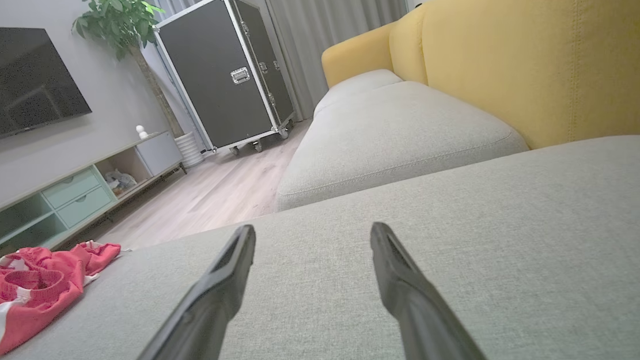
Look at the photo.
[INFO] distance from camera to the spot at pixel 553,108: 53.7 cm.
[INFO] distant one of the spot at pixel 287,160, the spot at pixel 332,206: The spot at pixel 287,160.
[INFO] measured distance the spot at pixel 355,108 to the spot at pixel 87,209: 203.1 cm.
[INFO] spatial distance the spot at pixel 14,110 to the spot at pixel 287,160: 196.1 cm.
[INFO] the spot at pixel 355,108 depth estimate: 115.1 cm.
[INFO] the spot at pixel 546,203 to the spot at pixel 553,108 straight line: 35.8 cm.
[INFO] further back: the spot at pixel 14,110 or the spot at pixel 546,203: The spot at pixel 14,110.
